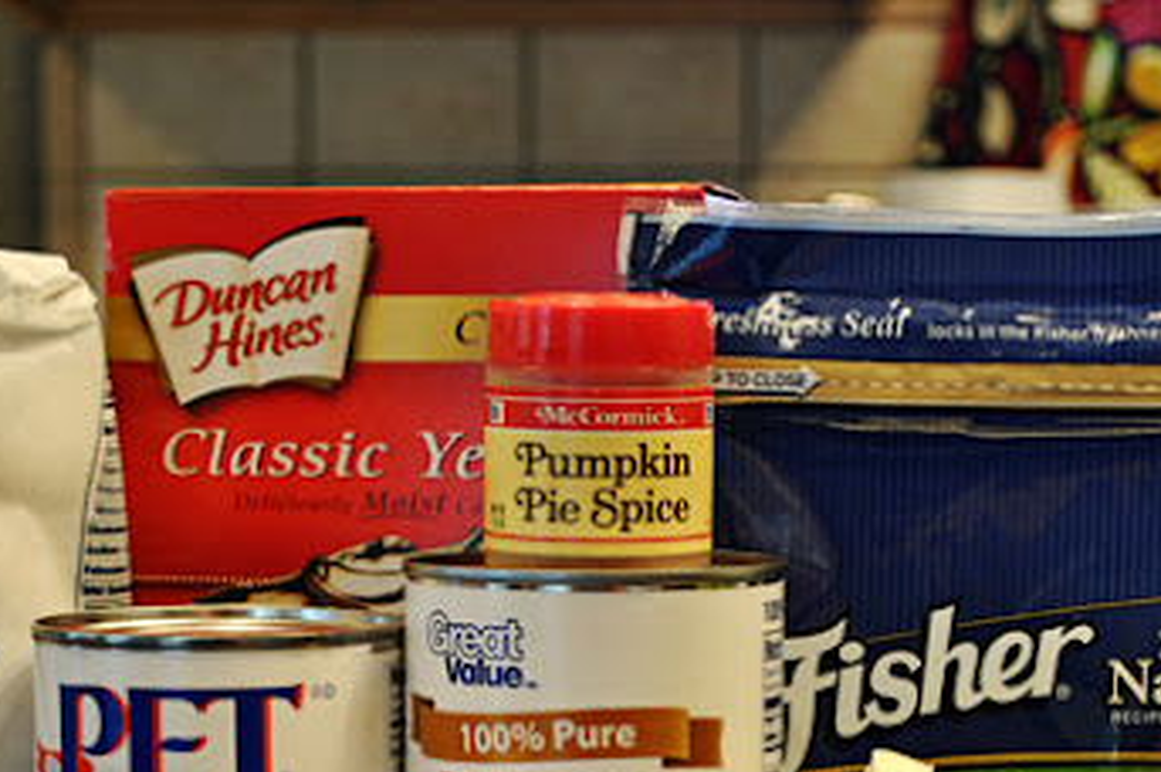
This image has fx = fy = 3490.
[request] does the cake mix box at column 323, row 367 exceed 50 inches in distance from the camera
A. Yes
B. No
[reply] B
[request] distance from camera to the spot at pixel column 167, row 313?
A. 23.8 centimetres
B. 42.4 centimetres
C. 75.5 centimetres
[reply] C
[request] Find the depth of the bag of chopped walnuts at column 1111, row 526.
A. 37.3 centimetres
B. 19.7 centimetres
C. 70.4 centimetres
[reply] C
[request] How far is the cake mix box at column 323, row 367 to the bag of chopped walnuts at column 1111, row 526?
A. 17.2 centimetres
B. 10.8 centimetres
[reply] A
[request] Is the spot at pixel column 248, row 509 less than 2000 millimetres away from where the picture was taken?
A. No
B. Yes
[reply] B
